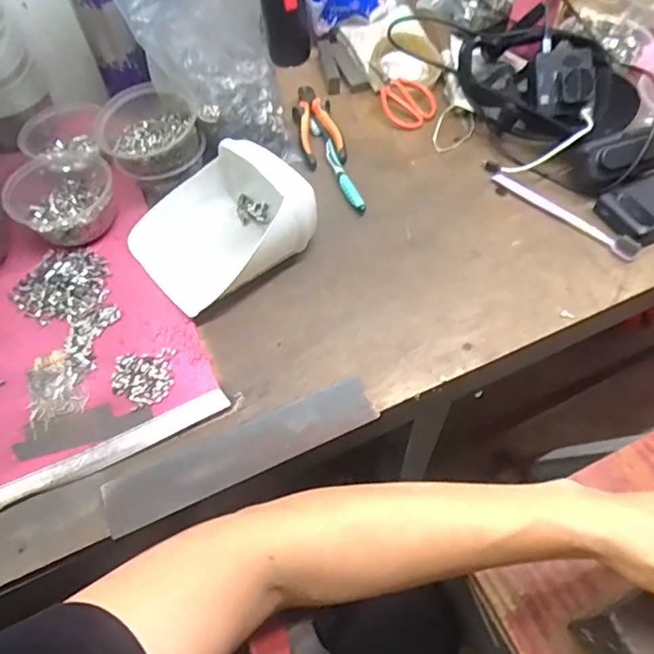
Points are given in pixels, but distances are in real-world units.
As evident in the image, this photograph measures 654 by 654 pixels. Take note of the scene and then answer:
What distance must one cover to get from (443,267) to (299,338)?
176mm

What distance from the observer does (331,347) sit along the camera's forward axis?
1.729ft

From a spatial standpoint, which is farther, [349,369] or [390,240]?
[390,240]

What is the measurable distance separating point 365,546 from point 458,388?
0.821 feet

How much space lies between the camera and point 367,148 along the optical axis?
2.199 ft

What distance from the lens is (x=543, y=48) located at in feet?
2.21

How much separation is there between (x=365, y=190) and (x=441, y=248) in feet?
0.40

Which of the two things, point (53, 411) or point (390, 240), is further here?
point (390, 240)

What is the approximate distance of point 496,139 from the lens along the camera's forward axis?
2.236 feet

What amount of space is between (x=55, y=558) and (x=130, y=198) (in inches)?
15.00

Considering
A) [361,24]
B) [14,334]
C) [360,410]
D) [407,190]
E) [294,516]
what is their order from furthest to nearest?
[361,24]
[407,190]
[14,334]
[360,410]
[294,516]

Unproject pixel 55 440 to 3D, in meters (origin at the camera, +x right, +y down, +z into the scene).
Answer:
(-0.246, 0.102, 0.472)

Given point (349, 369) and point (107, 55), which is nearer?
point (349, 369)

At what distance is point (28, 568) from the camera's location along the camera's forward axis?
0.43 m

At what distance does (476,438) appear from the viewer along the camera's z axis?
1.07m

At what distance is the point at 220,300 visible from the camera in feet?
1.77

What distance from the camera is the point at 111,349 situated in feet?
1.71

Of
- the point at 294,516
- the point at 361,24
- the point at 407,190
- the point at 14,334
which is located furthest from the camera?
the point at 361,24

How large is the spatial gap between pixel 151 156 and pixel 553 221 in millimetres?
459

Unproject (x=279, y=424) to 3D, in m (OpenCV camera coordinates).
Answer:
(-0.043, 0.090, 0.479)

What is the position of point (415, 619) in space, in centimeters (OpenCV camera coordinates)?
(8.5, 28.2, 50.4)

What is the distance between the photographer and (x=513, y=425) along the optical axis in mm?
1078

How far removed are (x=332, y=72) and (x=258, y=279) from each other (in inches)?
14.34
